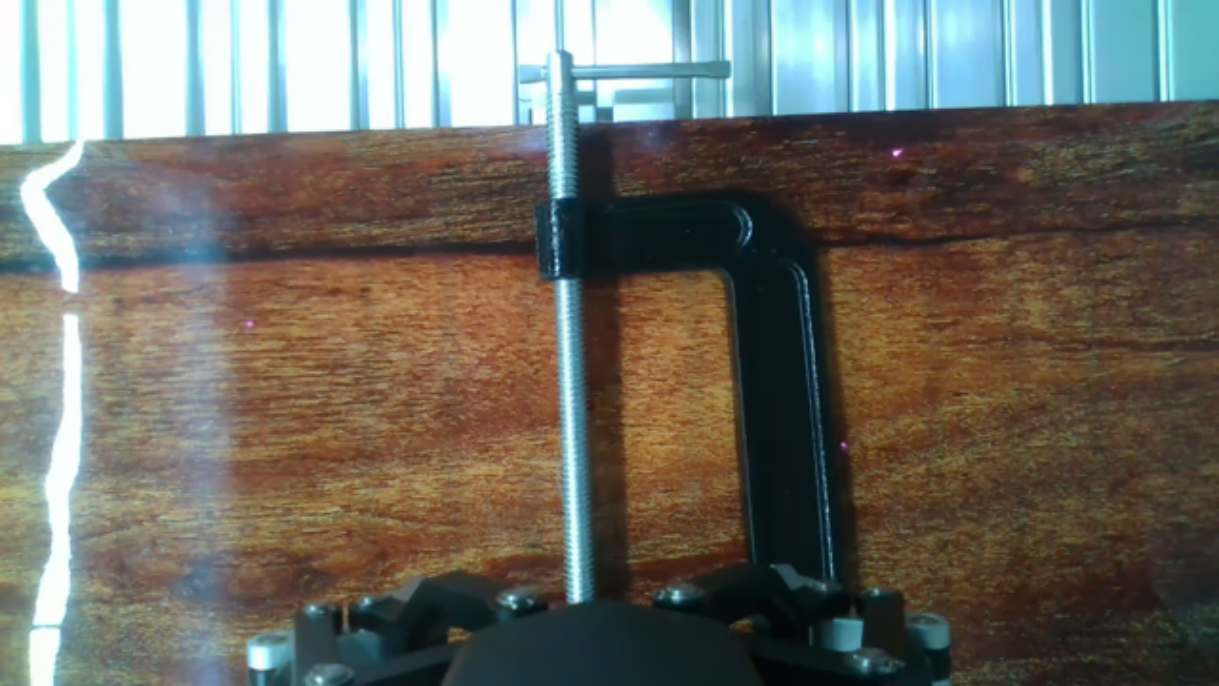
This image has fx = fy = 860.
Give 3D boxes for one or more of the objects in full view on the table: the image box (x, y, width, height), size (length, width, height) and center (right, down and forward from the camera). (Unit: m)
1. black metal c-clamp: [537, 192, 305, 389], [0.221, 0.110, 0.025], [0.066, 0.004, 0.415] m

